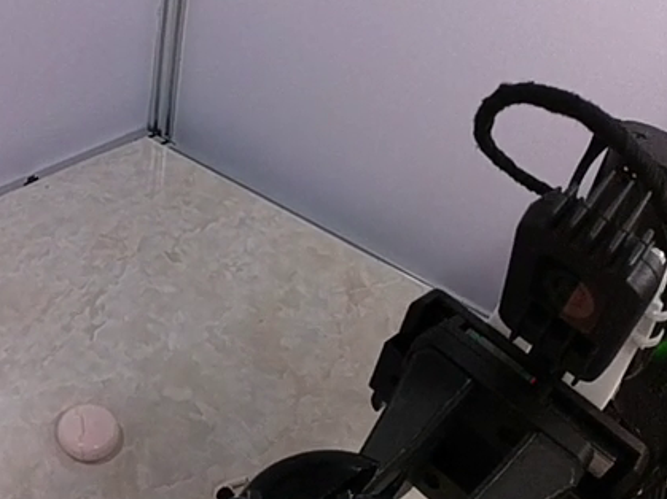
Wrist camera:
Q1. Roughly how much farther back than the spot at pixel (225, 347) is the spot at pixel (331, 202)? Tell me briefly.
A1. by 26.8 cm

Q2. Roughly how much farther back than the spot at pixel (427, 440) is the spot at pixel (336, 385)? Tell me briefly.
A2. by 35.5 cm

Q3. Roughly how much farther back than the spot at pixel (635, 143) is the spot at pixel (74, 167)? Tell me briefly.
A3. by 58.2 cm

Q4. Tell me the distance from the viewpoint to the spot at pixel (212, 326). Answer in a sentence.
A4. That's 53.6 cm.

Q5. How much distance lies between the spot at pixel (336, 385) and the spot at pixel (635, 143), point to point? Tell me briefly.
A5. Somewhere around 42.5 cm.

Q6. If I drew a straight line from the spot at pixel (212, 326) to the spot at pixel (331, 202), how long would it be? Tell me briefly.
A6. Around 31.1 cm, point to point.

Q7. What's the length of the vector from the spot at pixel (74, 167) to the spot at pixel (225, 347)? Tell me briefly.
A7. Around 37.3 cm.

